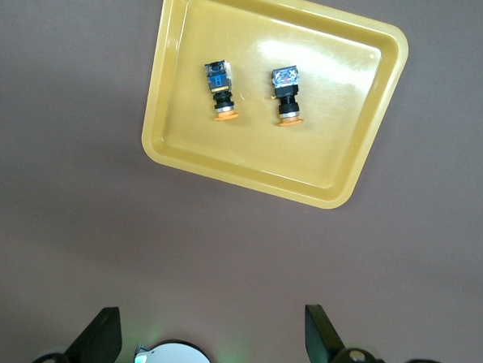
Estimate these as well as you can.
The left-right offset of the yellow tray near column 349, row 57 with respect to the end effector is 177 millimetres to the right.
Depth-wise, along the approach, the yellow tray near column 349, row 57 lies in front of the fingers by 300 millimetres.
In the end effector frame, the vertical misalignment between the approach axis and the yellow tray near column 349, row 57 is 222 millimetres up.
